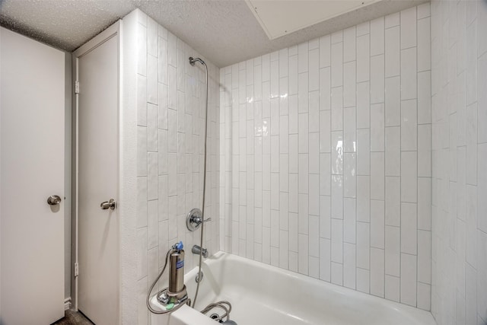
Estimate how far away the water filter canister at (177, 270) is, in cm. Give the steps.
Opposite edges: (177, 243), (177, 293)
Physical size: about 29.6 cm
Apparent size = 293 - 243 = 50 px
Focal length: about 180 px
Depth = focal length * physical size / apparent size = 180 * 29.6 / 50 = 106.6 cm
